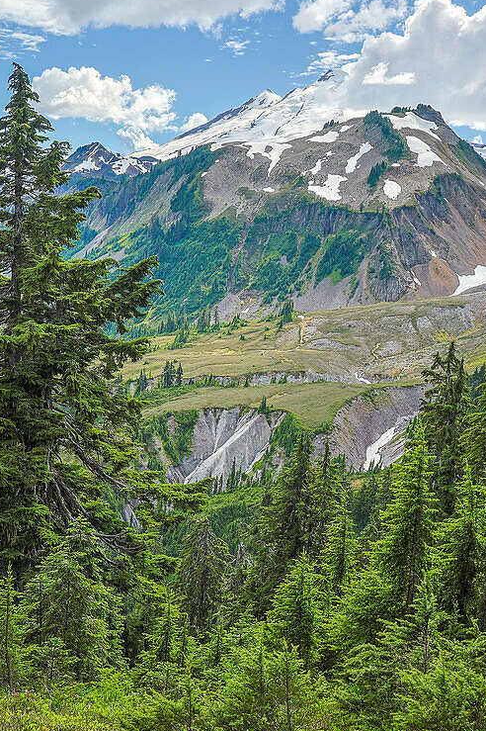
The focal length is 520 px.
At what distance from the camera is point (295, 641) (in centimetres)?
1389

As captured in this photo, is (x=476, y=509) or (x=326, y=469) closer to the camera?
(x=476, y=509)

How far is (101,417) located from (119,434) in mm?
1182

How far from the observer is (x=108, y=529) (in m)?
15.2

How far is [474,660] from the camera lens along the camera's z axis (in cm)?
882

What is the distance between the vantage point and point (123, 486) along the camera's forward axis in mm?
14464

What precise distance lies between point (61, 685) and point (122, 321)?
10.1 m

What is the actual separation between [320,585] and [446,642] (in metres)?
9.97

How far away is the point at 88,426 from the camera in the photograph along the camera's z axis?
15137 millimetres

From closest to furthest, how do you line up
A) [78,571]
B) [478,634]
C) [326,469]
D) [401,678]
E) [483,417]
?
[401,678]
[478,634]
[78,571]
[483,417]
[326,469]

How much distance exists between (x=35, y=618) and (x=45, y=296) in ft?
27.9

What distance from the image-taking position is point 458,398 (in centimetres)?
2284

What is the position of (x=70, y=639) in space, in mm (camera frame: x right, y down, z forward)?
(-4183, 6680, 12227)

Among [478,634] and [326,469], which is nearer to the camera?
[478,634]

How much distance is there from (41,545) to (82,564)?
2071mm

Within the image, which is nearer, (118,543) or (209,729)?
(209,729)

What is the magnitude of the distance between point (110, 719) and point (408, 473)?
8215mm

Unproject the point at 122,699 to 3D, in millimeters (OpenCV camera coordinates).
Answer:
(-2529, 7052, 10414)

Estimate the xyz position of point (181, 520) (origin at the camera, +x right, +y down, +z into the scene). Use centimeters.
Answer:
(-174, 444, 1447)

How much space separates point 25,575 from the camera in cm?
1361

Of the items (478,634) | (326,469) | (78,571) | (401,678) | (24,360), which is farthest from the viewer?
(326,469)

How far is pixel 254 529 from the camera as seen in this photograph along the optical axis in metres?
32.8

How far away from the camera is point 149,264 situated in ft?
53.0
